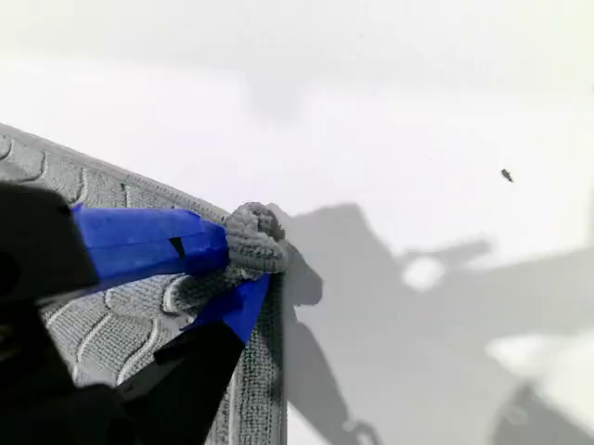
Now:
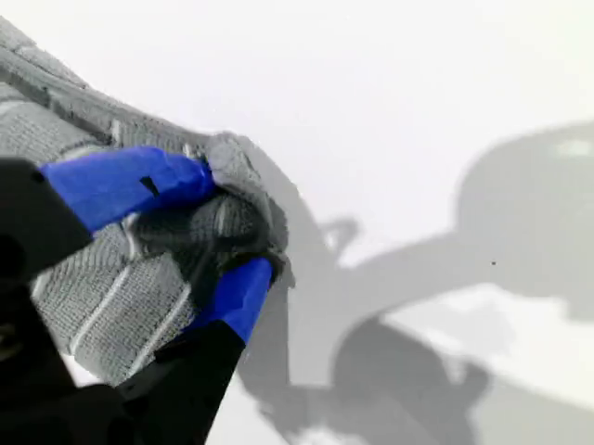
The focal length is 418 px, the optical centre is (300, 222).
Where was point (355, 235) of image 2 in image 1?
out of view
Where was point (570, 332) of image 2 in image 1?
out of view
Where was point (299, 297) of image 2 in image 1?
out of view
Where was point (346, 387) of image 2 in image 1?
out of view
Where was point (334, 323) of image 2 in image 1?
out of view
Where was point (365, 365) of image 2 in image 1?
out of view
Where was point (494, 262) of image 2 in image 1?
out of view
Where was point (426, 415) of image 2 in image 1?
out of view
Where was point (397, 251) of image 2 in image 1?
out of view
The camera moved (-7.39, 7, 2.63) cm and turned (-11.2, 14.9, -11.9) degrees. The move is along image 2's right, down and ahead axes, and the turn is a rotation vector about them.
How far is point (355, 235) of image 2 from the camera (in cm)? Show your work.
Match in image 1: out of view, so can't triangulate
Depth by eye ≈ 15.1 cm
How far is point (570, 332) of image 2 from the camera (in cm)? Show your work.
Match in image 1: out of view, so can't triangulate
Depth by eye ≈ 14.0 cm
